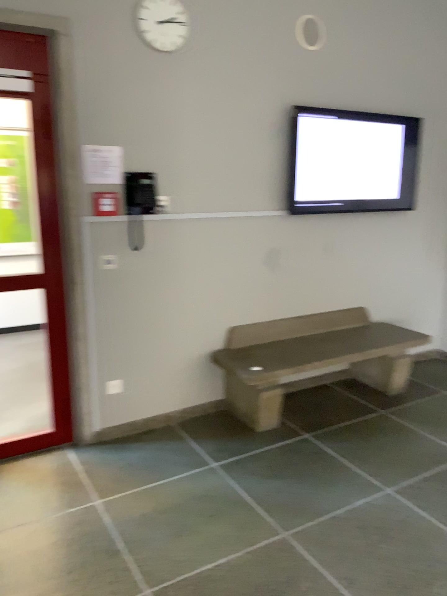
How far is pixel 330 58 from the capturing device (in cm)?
358

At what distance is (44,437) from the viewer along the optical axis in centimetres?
311

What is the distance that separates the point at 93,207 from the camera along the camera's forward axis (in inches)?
116

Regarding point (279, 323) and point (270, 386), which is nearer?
point (270, 386)

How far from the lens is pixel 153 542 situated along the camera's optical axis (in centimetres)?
227

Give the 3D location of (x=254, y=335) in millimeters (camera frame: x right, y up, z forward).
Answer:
(229, -321, 3648)

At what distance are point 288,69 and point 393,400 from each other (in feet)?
8.20

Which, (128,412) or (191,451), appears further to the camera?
(128,412)

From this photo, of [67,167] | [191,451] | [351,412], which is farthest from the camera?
[351,412]

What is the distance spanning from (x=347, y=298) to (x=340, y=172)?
1.04 metres

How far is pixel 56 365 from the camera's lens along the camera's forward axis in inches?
118

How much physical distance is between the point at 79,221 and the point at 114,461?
1421 millimetres

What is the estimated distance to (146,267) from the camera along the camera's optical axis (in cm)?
318

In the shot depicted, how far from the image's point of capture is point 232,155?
11.0 feet

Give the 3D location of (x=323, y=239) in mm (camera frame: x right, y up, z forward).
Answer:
(790, 404, 3893)

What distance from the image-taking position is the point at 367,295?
4.24 metres

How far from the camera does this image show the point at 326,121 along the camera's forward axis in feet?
11.7

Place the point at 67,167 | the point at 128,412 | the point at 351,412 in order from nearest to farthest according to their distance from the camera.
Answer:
the point at 67,167 → the point at 128,412 → the point at 351,412

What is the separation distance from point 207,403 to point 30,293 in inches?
56.8

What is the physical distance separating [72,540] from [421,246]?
344 centimetres

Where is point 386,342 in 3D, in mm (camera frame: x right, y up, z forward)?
(1246, -386, 3787)

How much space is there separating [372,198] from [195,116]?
61.9 inches

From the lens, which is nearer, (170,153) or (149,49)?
(149,49)
